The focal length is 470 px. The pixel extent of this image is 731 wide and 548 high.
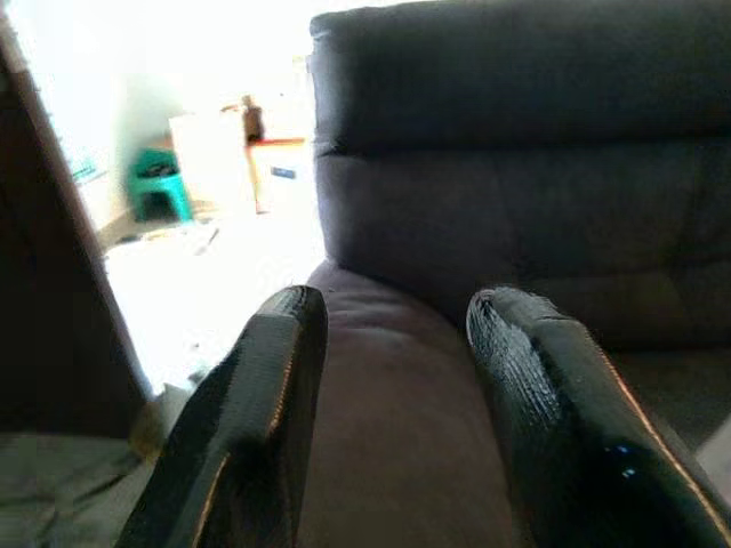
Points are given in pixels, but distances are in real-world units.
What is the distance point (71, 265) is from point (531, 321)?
104.4 centimetres

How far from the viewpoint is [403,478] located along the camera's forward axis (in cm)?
38.8

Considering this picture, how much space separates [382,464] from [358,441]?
3.0 centimetres

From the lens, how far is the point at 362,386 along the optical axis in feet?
1.560

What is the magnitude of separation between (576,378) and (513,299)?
1.09 inches

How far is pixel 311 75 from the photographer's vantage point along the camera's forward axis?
697 millimetres

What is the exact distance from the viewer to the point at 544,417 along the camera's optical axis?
2.56 inches

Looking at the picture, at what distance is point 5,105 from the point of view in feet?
2.574

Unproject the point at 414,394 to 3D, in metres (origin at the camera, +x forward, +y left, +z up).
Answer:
(0.484, -0.048, -0.127)

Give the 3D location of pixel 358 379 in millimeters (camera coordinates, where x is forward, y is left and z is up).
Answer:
(487, 11, -112)

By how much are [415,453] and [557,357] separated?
1.245ft

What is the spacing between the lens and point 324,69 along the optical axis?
0.666 metres

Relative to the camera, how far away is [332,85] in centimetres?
66.7

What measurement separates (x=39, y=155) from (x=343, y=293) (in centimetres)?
62.5

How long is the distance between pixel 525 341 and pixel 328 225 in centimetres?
66.9

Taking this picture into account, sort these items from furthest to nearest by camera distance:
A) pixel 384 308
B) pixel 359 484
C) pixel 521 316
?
pixel 384 308 → pixel 359 484 → pixel 521 316

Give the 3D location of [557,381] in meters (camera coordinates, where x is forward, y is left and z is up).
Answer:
(0.063, -0.026, -0.015)

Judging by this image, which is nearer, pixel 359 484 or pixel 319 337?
pixel 319 337

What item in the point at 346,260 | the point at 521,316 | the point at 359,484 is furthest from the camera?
the point at 346,260

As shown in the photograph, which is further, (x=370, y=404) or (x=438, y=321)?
(x=438, y=321)

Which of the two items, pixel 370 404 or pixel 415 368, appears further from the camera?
pixel 415 368

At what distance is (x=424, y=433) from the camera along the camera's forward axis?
44.0cm

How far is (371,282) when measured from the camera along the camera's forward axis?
0.687m
